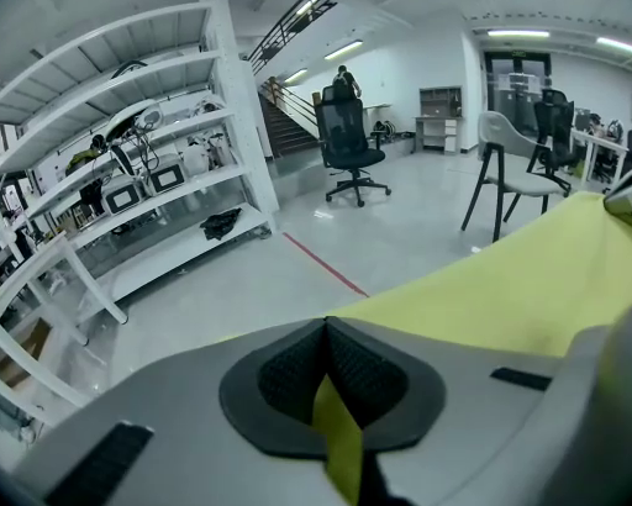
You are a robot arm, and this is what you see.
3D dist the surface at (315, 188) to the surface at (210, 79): 1.67 metres
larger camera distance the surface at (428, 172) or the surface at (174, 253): the surface at (428, 172)
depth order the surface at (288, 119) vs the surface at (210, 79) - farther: the surface at (288, 119)
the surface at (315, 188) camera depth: 2.32 metres
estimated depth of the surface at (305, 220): 1.68 metres
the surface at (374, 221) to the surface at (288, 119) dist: 4.84 metres
